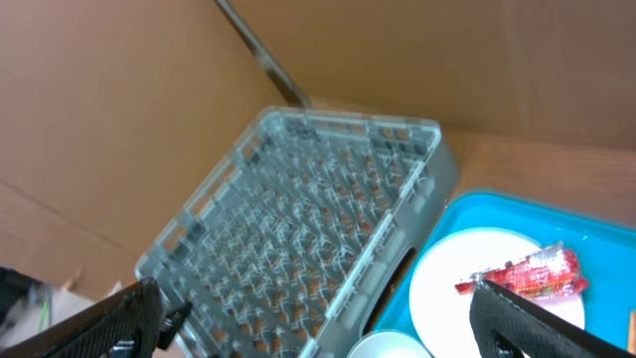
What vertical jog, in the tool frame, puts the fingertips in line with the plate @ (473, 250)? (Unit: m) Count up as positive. -0.201
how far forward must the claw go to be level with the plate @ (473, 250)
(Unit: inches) 11.3
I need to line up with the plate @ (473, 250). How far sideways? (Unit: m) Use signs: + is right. 0.214
